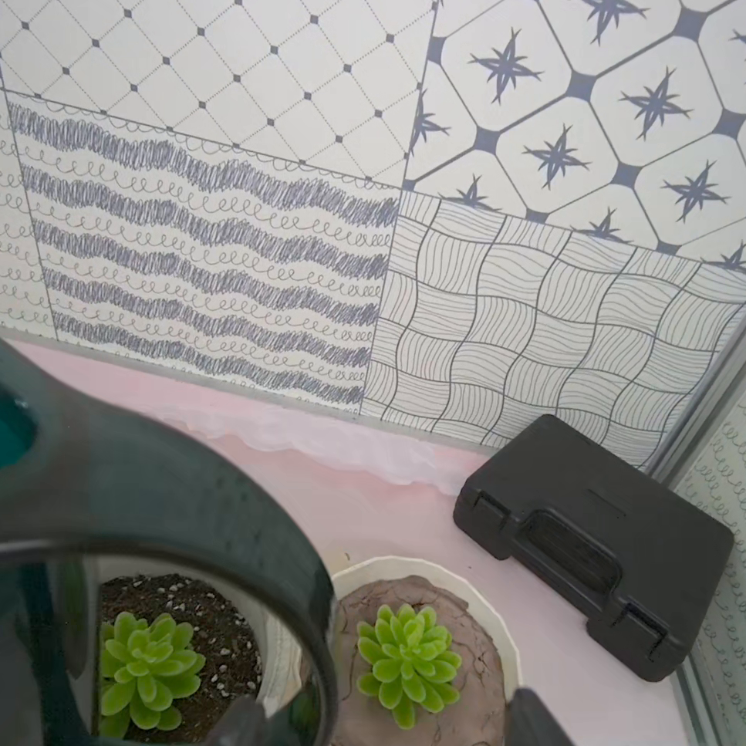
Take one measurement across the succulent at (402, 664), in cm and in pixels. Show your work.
Real size ~ 6.1 cm
Endpoints: (361, 691), (450, 633)
Apparent size = sqrt((450 - 361)**2 + (691 - 633)**2) = 106 px
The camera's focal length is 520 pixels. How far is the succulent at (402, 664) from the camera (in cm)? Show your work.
Depth = focal length * real size / apparent size = 520 * 6.1 / 106 = 29.9 cm
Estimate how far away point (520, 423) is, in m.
0.672
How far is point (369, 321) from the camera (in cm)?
61.4
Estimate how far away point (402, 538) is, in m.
0.537
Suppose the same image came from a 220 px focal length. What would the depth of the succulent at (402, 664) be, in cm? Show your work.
Depth = focal length * real size / apparent size = 220 * 6.1 / 106 = 12.7 cm
